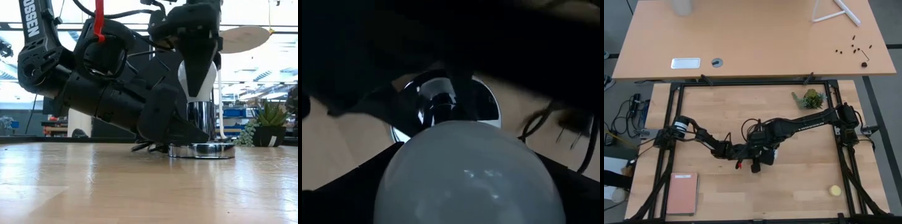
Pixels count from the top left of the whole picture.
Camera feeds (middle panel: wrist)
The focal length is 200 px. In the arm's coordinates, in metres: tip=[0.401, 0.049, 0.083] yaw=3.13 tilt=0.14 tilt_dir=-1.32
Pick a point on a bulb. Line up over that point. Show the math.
Bulb: pixel (468, 177)
Where the gripper would land: (454, 147)
Offset right in the picture ~ 0.001 m
Offset up in the picture ~ 0.012 m (as if seen from straight overhead; perspective puts the point's pixel below the landing spot)
Picture right, in the arm's axes = (cos(yaw), sin(yaw)) = (cos(3.13), sin(3.13)) = (-1.000, 0.012)
Picture up, in the arm's axes = (-sin(yaw), cos(yaw)) = (-0.012, -1.000)
Move = offset right * picture right + offset up * picture up = 0.001 * (-1.000, 0.012) + 0.012 * (-0.012, -1.000) = (-0.001, -0.012) m
Goal = tip + move = (0.401, 0.049) + (-0.001, -0.012) = (0.400, 0.037) m
Distance to move = sqrt((-0.001)**2 + (-0.012)**2) = 0.012 m
Lined up before the move (within 0.02 m)? 0.012 < 0.02, so yes
